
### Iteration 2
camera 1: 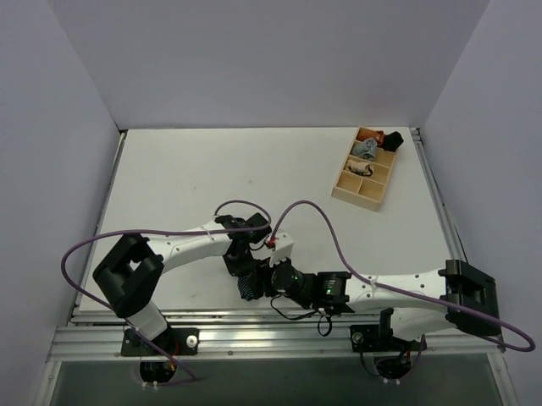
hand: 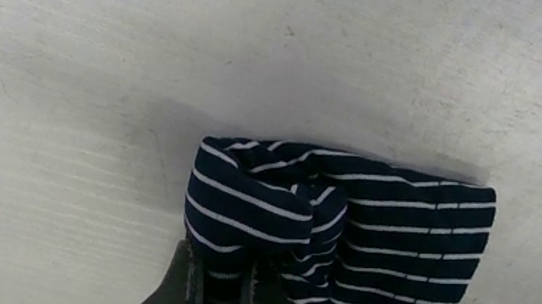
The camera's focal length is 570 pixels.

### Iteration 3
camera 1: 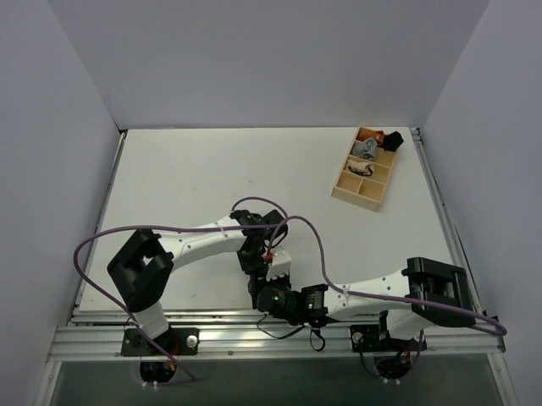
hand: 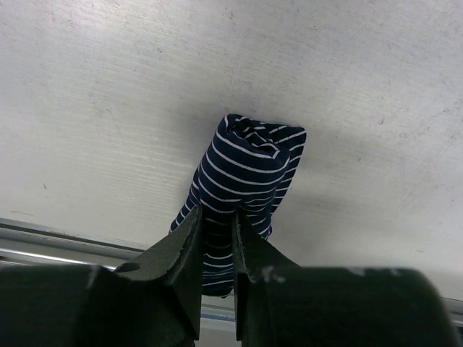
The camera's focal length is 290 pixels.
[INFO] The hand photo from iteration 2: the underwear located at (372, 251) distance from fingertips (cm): 4
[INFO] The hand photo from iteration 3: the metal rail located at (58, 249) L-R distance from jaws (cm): left 14
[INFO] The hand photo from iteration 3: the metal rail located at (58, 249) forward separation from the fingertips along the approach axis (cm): 2
